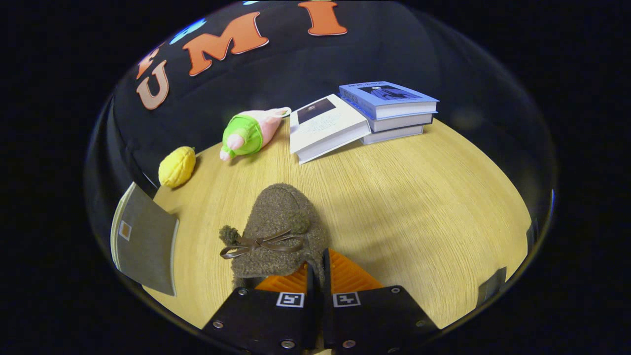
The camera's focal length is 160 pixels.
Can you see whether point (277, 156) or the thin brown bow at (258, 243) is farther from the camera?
point (277, 156)
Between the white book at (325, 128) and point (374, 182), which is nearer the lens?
point (374, 182)
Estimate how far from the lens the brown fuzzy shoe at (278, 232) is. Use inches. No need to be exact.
5 inches
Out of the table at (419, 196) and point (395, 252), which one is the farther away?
the table at (419, 196)
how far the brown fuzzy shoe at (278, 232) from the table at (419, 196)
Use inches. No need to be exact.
8 inches
